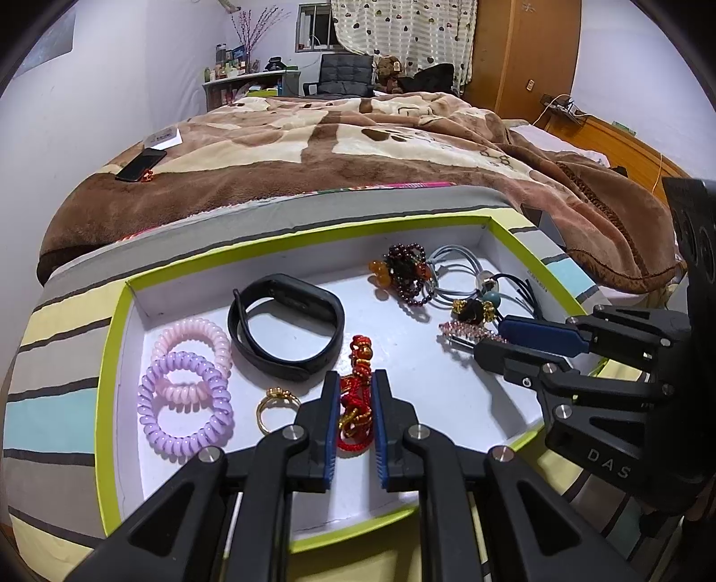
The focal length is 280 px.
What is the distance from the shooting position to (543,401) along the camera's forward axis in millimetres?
90

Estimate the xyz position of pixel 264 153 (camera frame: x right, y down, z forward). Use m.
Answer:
(-0.204, -0.349, 0.528)

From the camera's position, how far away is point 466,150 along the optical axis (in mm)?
686

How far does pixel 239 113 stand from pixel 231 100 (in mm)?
1534

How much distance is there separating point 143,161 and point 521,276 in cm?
81.5

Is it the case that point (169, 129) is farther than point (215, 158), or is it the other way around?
point (169, 129)

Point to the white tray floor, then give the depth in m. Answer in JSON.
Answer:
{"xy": [430, 385], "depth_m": 0.136}

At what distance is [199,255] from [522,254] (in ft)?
0.75

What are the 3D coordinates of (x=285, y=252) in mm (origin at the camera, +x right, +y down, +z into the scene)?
(-43, -34, 165)

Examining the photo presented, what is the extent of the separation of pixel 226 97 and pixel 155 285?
2529 millimetres

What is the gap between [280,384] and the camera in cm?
12.9

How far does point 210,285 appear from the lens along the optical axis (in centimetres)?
15.5

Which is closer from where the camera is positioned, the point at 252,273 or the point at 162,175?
the point at 252,273

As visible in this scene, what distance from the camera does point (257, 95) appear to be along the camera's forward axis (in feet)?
5.14

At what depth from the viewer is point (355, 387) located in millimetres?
123

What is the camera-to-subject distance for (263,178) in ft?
1.33

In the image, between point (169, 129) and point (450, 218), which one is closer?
point (450, 218)

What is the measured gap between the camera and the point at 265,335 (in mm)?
150
